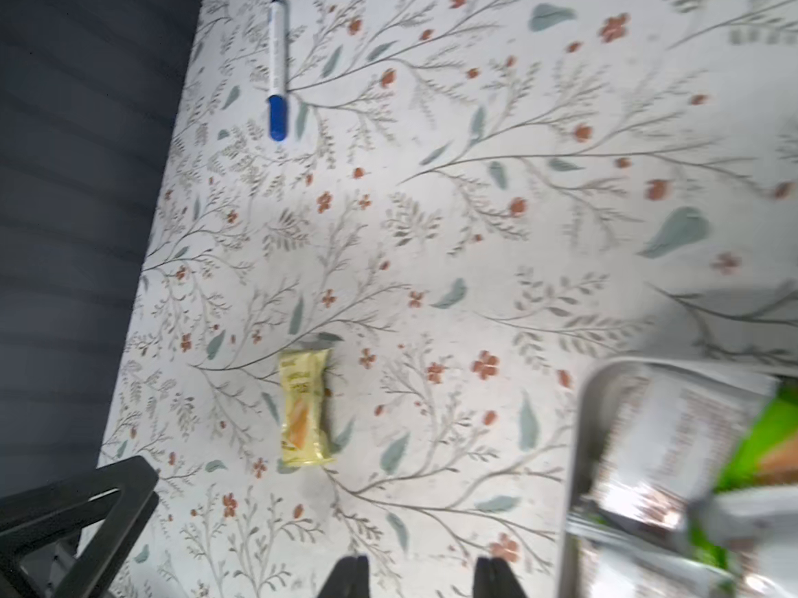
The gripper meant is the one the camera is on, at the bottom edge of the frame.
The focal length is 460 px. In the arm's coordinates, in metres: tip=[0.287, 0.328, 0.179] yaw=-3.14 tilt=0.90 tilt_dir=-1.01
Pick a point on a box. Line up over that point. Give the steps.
Box: at (580, 574)
Going straight down, the gripper lands at: (587, 516)
Error right in the picture ~ -0.006 m
Error up in the picture ~ -0.022 m
Picture right, in the arm's axes = (cos(yaw), sin(yaw)) = (cos(-3.14), sin(-3.14)) = (-1.000, -0.002)
Picture up, in the arm's axes = (-sin(yaw), cos(yaw)) = (0.002, -1.000)
Move = error right * picture right + error up * picture up = -0.006 * (-1.000, -0.002) + (-0.022) * (0.002, -1.000) = (0.006, 0.022) m
Goal = tip + move = (0.287, 0.328) + (0.006, 0.022) = (0.293, 0.350) m
Distance to move = sqrt(0.006**2 + 0.022**2) = 0.023 m
Lined up before moving (within 0.02 m)? 0.023 >= 0.02, so no
